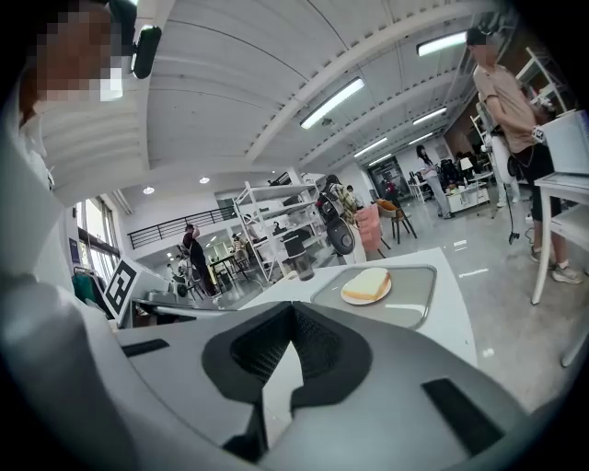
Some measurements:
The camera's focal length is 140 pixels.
Query: The point at (316, 277) — depth?
Result: Depth: 2.2 feet.
Query: For this image, determine the depth of the point at (261, 216).
Result: I'd say 6.9 feet.
Query: Report the depth difference of the point at (293, 144) with respect to the point at (266, 277).
Result: Approximately 2.1 feet.
Query: Estimate, in the real 3D scene, the distance from the point at (316, 277) to the point at (293, 144).
Result: 11.5 feet or so.
Query: please estimate depth for the point at (407, 149)
Result: The camera is 12.8 feet from the point at (407, 149).
Query: What depth does the camera see the point at (293, 247) at?
Result: It's roughly 2.2 feet from the lens.
Query: Looking at this photo, what's the depth of the point at (191, 140)?
Result: The depth is 5.6 feet.
